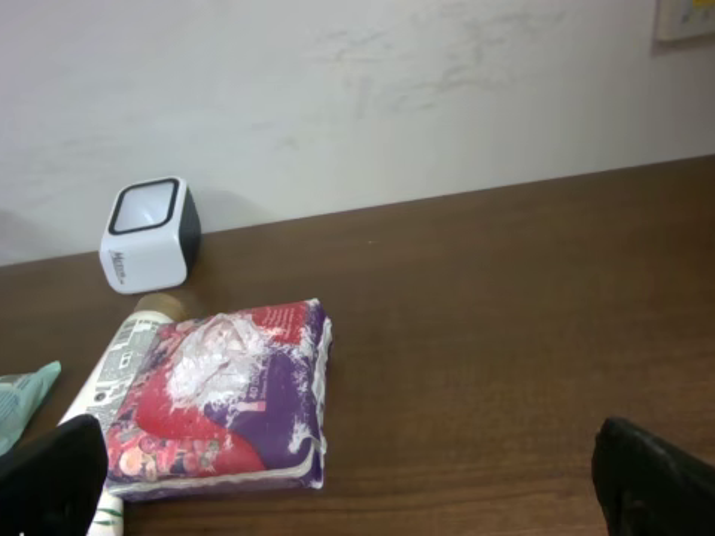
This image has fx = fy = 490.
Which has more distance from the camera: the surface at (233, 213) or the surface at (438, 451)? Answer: surface at (233, 213)
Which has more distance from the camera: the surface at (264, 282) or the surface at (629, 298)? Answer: surface at (264, 282)
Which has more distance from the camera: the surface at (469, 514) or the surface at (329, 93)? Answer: surface at (329, 93)
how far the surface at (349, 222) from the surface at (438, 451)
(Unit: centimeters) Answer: 35.5
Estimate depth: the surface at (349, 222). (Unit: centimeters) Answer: 59.9
